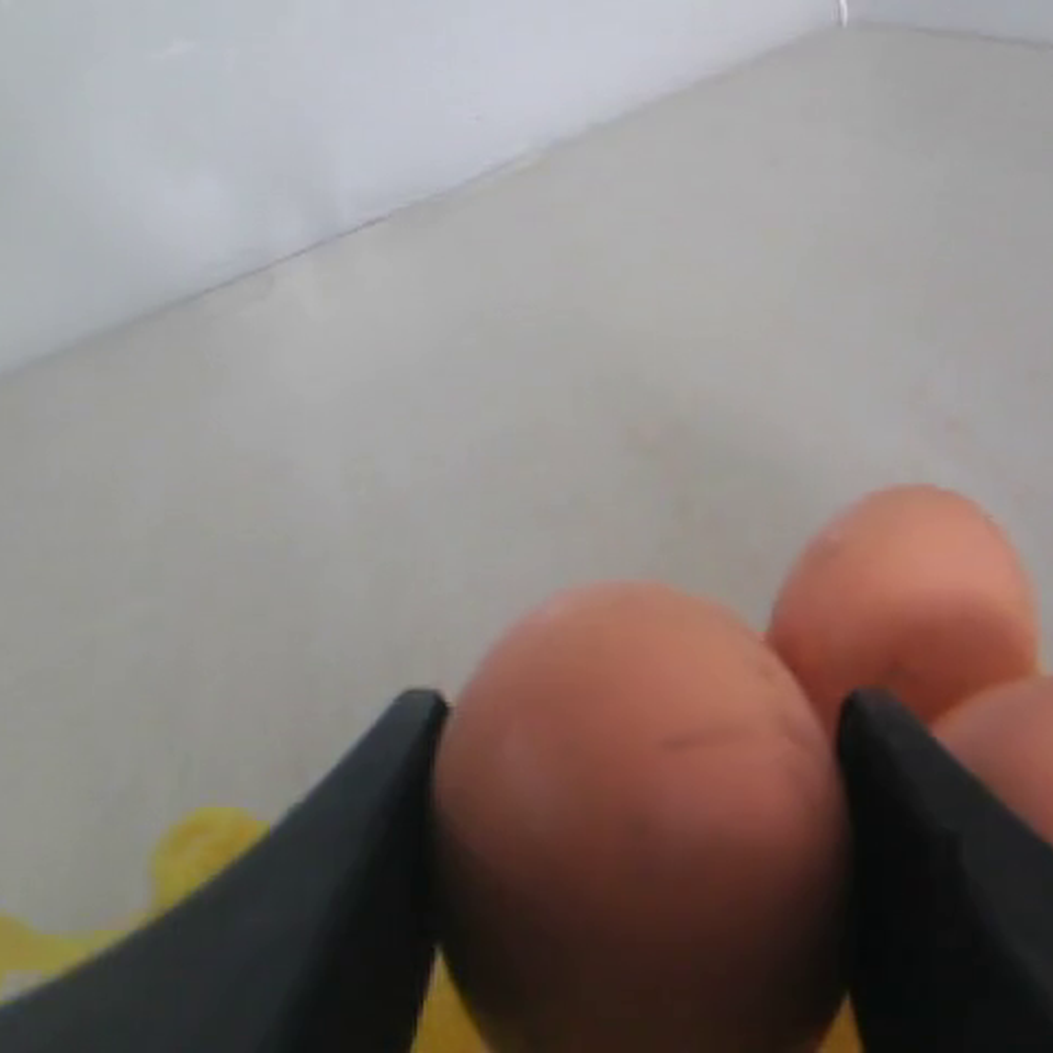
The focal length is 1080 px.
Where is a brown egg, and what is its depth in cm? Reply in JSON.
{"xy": [643, 810], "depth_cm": 9.3}
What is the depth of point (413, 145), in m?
0.652
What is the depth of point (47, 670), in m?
0.337
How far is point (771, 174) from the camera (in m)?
0.519
